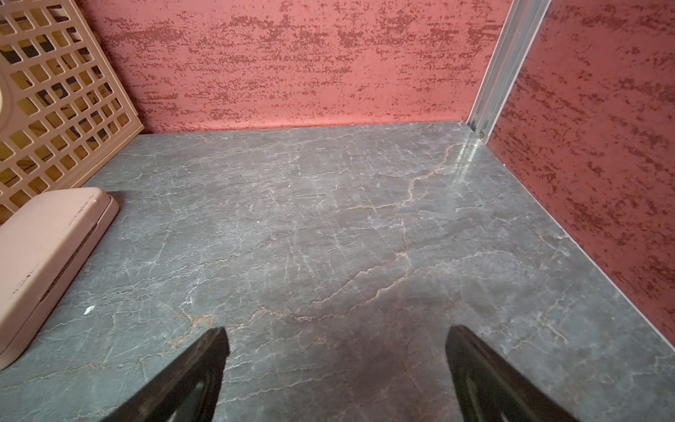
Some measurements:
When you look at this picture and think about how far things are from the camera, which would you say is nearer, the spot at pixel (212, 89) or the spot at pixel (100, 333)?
the spot at pixel (100, 333)
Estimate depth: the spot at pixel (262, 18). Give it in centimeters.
33.2 cm
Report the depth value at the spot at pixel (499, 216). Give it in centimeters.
26.2 cm
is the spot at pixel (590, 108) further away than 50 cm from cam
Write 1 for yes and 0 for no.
0
